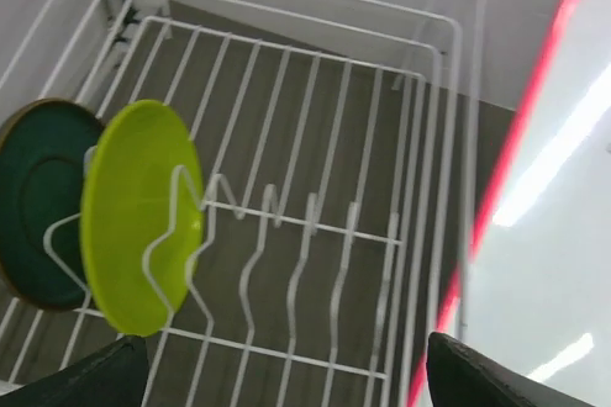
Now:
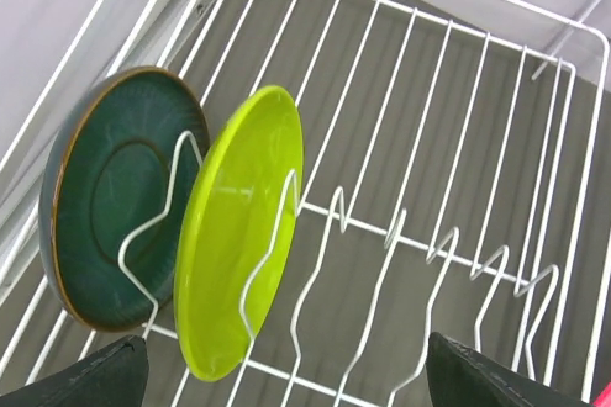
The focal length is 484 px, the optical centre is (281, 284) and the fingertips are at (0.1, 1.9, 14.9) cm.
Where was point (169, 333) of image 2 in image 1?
[100, 314]
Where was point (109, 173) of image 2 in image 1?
[32, 185]
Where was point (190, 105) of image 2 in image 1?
[94, 126]
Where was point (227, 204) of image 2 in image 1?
[122, 199]
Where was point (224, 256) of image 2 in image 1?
[131, 243]
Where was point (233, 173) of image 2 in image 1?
[121, 172]
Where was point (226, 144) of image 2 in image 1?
[104, 146]
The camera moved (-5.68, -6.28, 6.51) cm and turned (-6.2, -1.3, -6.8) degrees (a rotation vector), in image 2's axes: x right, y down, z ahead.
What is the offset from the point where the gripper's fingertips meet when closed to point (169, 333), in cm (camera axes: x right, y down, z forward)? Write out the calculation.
Match in image 1: (100, 314)
Lens distortion: small
Without the rotation = (100, 314) rotated by (6.2, 1.3, 6.8) degrees = (113, 241)
Disparity in y = 241 - 333 = -92 px
Pixels from centre = 241 - 284 = -43 px
Depth = (focal length · move down - pixels from centre · move ahead) / disparity = (484 · (-6.28) - (-43) · 6.51) / (-92) = (-3039.52 - (-279.93)) / (-92) = -2759.59 / (-92) = 30.0 cm
Right of the camera = (x - centre x) · depth / focal length = (169 - 281) · 30.0 / 484 = -6.9 cm
Down from the camera = (y - centre y) · depth / focal length = (333 - 284) · 30.0 / 484 = 3.0 cm
Offset = (right, down, depth) - fingertips = (-6.9, 3.0, 30.0) - (0.1, 1.9, 14.9) = (-7.0, 1.1, 15.1) cm
Is that point where the fingertips would close? no
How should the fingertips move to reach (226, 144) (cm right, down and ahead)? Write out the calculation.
Match in image 1: (104, 146)
Lens distortion: small
Without the rotation = (104, 146) rotated by (6.2, 1.3, 6.8) degrees = (131, 68)
Disparity in x = 131 - 226 = -95 px
Pixels from centre = 131 - 281 = -150 px
Depth = (focal length · move right - pixels from centre · move ahead) / disparity = (484 · (-5.68) - (-150) · 6.51) / (-95) = (-2749.12 - (-976.5)) / (-95) = -1772.62 / (-95) = 18.7 cm
Right of the camera = (x - centre x) · depth / focal length = (226 - 281) · 18.7 / 484 = -2.1 cm
Down from the camera = (y - centre y) · depth / focal length = (144 - 284) · 18.7 / 484 = -5.4 cm
Offset = (right, down, depth) - fingertips = (-2.1, -5.4, 18.7) - (0.1, 1.9, 14.9) = (-2.2, -7.3, 3.8) cm
Is that point where the fingertips would close? no
